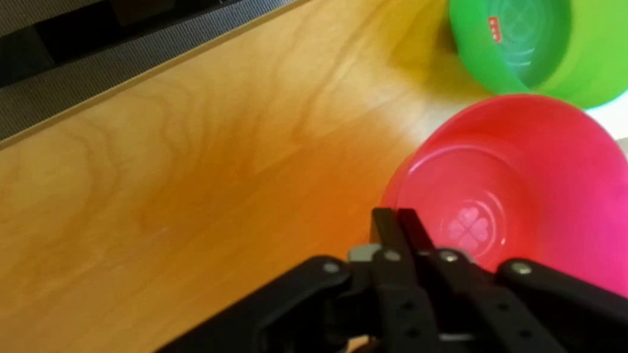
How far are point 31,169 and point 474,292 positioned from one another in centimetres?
19.2

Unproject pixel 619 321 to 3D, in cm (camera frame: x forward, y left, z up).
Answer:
(9.8, -6.8, -3.3)

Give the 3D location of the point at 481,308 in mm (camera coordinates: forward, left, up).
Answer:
(94, -36, -29)

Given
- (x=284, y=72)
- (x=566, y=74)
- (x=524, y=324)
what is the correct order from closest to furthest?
(x=524, y=324), (x=284, y=72), (x=566, y=74)

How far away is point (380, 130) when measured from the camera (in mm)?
247

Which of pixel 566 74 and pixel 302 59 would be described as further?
pixel 566 74

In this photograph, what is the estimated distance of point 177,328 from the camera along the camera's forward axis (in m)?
0.219

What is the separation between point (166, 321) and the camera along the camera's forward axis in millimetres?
217

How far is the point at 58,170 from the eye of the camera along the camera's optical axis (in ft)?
0.655

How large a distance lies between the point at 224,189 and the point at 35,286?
0.096 meters

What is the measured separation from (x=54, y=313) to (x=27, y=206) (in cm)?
5.1

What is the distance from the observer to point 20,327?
0.650 feet

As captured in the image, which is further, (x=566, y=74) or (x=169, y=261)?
(x=566, y=74)

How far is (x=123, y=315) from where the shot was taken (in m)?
0.211

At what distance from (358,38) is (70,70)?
2.574 ft

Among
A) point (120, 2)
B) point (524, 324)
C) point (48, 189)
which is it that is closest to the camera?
point (524, 324)

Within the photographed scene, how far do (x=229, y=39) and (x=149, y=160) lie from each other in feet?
0.235

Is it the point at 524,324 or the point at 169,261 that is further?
the point at 169,261

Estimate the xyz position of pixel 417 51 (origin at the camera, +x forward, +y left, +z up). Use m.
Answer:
(0.251, -0.058, 0.070)

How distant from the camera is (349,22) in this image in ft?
0.782

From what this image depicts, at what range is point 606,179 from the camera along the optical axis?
189 millimetres

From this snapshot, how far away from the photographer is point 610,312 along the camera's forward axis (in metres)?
0.100

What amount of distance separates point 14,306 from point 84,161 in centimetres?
7.3
